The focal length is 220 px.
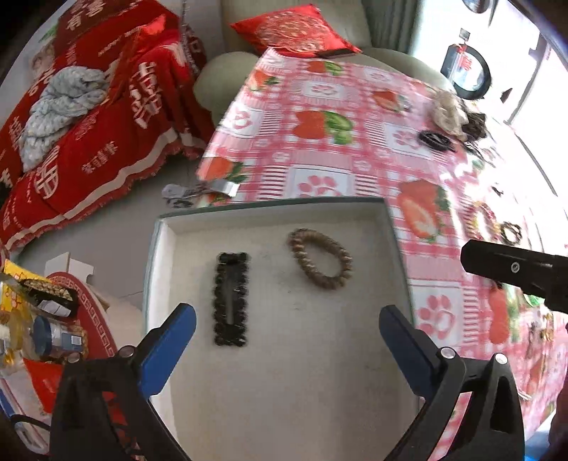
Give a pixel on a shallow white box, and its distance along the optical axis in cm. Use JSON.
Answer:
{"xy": [393, 249], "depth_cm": 16.8}

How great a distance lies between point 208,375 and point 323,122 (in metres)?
0.33

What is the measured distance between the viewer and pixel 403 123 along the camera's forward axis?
11.08 inches

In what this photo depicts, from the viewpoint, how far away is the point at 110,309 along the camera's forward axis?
0.42 meters

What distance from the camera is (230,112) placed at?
0.27 metres

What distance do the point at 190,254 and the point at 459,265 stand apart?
0.932ft

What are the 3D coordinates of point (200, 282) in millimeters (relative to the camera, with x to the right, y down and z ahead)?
(-77, 37, 185)

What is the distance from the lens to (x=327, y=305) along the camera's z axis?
0.569 feet

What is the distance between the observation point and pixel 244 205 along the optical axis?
0.18 metres

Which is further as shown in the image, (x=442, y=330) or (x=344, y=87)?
(x=344, y=87)

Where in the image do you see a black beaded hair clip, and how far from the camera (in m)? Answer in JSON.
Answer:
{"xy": [231, 300], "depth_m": 0.172}

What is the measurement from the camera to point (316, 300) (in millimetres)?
175

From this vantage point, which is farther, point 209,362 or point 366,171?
point 366,171

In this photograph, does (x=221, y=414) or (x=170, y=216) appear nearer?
(x=221, y=414)

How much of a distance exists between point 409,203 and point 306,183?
4.75 inches

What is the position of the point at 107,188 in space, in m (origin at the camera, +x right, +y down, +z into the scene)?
(-0.857, -0.256, 0.763)

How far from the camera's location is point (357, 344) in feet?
0.52

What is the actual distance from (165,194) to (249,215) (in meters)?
0.15

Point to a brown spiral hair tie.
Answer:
[319,258]

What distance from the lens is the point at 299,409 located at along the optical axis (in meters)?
0.14
